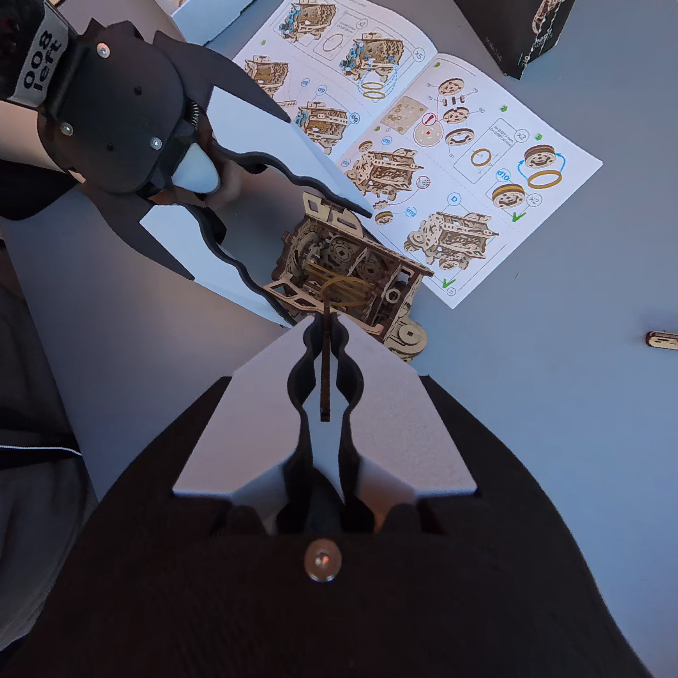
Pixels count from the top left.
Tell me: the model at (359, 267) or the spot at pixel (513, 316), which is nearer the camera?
the model at (359, 267)
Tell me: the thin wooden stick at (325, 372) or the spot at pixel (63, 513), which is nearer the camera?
the thin wooden stick at (325, 372)
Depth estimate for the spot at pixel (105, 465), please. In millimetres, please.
271 mm
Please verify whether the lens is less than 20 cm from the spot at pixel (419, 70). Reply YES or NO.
NO
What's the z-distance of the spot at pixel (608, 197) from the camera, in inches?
8.8 in
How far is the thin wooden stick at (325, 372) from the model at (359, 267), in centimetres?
8.1 cm
